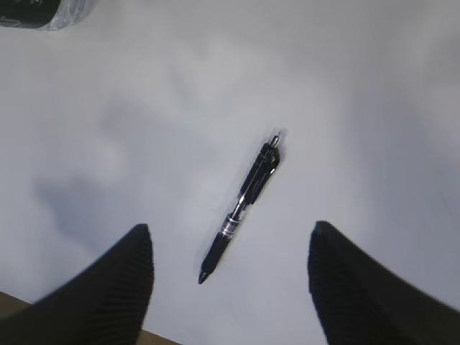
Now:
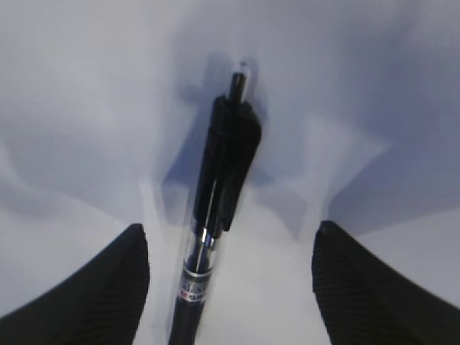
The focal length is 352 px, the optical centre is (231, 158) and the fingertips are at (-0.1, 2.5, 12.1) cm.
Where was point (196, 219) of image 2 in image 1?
[241, 189]
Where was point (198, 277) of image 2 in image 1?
[232, 222]
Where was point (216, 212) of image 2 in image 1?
[251, 190]
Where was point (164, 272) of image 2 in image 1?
[215, 219]
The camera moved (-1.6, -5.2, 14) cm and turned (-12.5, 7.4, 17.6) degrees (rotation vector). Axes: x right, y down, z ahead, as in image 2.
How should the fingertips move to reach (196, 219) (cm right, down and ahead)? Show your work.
In image 1: (241, 189)
Lens distortion: small
Corrected for the turn = (241, 189) rotated by (12.5, -7.4, -17.6) degrees = (193, 115)
Disparity in y = 115 - 219 = -104 px
Pixels from centre = 115 - 158 = -43 px
Depth = (focal length × move down - pixels from centre × move ahead) / disparity = (352 × (-5.2) - (-43) × 14) / (-104) = (-1830.4 - (-602)) / (-104) = -1228.4 / (-104) = 11.8 cm
Right of the camera = (x - centre x) × depth / focal length = (196 - 231) × 11.8 / 352 = -1.2 cm
Down from the camera = (y - centre y) × depth / focal length = (219 - 158) × 11.8 / 352 = 2.0 cm
From the fingertips = (right, down, depth) - fingertips = (-1.2, 2.0, 11.8) - (-0.1, 2.5, 12.1) = (-1.1, -0.5, -0.3) cm
Between the fingers? yes
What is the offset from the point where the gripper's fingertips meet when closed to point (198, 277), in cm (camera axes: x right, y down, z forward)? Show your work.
In image 1: (232, 222)
Lens distortion: small
Corrected for the turn = (232, 222) rotated by (12.5, -7.4, -17.6) degrees = (195, 149)
Disparity in y = 149 - 277 = -128 px
Pixels from centre = 149 - 158 = -9 px
Depth = (focal length × move down - pixels from centre × move ahead) / disparity = (352 × (-5.2) - (-9) × 14) / (-128) = (-1830.4 - (-126)) / (-128) = -1704.4 / (-128) = 13.3 cm
Right of the camera = (x - centre x) × depth / focal length = (198 - 231) × 13.3 / 352 = -1.2 cm
Down from the camera = (y - centre y) × depth / focal length = (277 - 158) × 13.3 / 352 = 4.5 cm
From the fingertips = (right, down, depth) - fingertips = (-1.2, 4.5, 13.3) - (-0.1, 2.5, 12.1) = (-1.1, 2.0, 1.2) cm
Between the fingers? no
